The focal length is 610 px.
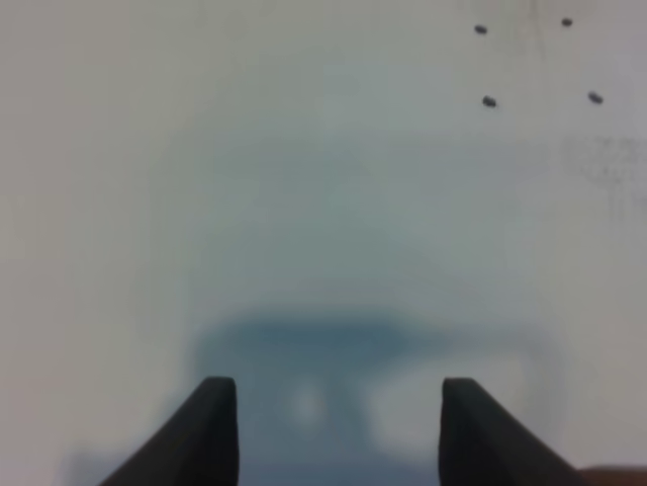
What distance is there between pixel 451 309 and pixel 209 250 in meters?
0.138

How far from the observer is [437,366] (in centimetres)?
32.0

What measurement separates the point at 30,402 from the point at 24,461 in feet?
0.091

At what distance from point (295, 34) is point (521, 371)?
10.35 inches

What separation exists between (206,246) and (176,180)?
1.92 inches

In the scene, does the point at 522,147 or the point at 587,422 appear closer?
the point at 587,422

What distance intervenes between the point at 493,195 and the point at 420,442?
152 mm

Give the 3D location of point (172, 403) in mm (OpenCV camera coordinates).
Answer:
(-75, 81, 309)

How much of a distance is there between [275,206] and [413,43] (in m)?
0.158

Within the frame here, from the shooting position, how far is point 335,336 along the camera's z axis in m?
0.327

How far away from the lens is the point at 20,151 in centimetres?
37.7

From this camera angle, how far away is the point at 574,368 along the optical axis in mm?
321

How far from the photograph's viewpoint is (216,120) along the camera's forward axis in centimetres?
39.0

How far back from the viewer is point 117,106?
1.290ft

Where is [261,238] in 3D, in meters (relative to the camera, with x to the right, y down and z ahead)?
(-0.036, -0.001, 0.353)

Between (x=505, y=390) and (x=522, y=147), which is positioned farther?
(x=522, y=147)

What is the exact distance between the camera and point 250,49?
417mm

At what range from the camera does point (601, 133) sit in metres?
0.390

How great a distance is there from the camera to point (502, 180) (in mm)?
374

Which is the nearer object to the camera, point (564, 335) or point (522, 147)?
point (564, 335)

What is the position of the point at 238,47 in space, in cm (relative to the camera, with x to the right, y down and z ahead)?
(-5.7, -13.1, 41.8)
